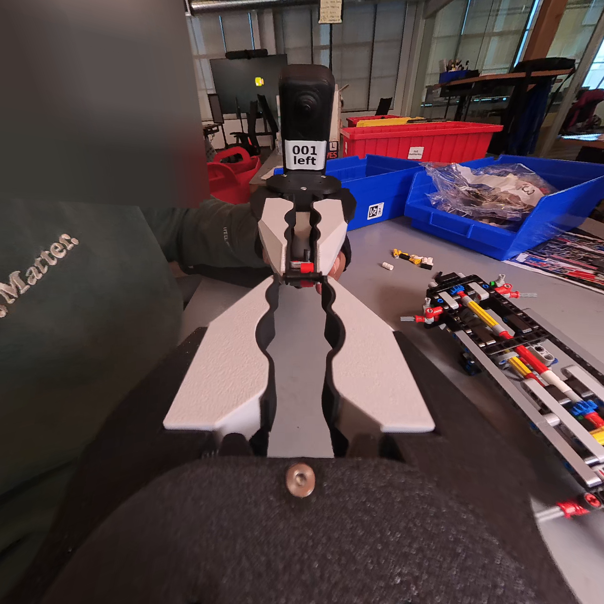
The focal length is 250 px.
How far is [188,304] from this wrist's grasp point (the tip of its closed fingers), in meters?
0.26

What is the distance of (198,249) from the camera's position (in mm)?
401

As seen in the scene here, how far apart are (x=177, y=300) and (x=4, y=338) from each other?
0.19 m

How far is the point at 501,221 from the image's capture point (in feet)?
1.46

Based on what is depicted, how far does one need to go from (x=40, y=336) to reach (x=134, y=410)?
0.17m

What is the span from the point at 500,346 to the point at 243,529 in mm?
242

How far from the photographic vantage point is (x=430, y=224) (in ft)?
1.54

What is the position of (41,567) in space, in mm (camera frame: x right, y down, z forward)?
(-43, 44, 42)

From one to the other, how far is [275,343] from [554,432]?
233mm

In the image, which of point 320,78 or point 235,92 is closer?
point 320,78

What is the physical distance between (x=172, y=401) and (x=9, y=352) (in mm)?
169

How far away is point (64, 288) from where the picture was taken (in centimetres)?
19.6

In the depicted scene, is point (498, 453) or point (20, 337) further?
point (20, 337)

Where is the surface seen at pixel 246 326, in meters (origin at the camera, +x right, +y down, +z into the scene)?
(-0.021, 0.009, 0.095)

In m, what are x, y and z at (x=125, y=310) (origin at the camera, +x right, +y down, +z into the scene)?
(-0.170, 0.008, 0.245)

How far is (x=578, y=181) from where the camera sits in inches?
19.09

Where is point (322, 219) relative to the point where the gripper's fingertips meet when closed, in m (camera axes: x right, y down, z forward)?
(0.016, -0.049, 0.042)

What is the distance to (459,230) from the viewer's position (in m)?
0.43

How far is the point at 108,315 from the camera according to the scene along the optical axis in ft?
0.74

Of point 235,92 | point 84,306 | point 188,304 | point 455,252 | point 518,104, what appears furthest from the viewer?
point 235,92

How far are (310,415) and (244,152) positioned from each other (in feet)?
4.14

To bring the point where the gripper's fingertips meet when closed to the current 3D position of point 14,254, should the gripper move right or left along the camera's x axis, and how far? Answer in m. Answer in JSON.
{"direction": "left", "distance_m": 0.193}

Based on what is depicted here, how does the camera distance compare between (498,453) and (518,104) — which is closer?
(498,453)

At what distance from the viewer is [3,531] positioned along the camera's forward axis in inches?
5.57

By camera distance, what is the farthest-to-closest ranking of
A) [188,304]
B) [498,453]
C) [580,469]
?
1. [188,304]
2. [580,469]
3. [498,453]

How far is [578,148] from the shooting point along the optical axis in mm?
4129

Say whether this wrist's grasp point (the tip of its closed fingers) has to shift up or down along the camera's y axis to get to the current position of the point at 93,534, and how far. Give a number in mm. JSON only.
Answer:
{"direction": "down", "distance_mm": 55}
